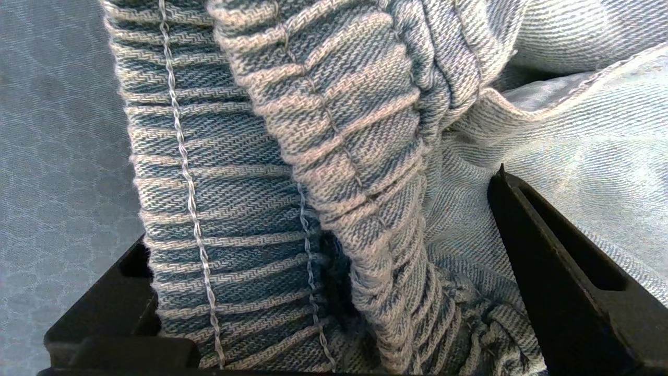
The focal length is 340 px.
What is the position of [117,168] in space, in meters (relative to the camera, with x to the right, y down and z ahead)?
(-0.064, -0.007, 0.100)

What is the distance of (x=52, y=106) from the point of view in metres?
0.090

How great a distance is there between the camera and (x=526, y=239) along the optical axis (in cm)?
9.0

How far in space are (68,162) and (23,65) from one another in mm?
26

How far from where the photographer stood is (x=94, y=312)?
6.2cm

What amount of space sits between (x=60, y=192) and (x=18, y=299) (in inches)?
1.49

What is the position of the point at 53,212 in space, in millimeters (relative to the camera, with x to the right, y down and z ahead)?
(-82, 6, 98)

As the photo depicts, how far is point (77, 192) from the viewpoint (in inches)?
3.88

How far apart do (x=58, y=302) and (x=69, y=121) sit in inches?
2.29

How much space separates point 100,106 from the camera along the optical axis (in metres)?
0.094

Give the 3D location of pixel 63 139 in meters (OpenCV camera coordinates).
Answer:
(-0.075, -0.015, 0.093)

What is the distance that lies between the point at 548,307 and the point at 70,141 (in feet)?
0.438

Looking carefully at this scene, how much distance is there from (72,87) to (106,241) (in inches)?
1.81

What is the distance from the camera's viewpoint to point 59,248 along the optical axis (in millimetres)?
102

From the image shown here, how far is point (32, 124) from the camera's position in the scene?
3.55 inches

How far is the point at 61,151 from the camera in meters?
0.094

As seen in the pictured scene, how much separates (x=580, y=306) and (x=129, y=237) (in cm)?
12.3

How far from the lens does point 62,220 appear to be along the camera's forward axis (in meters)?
0.100
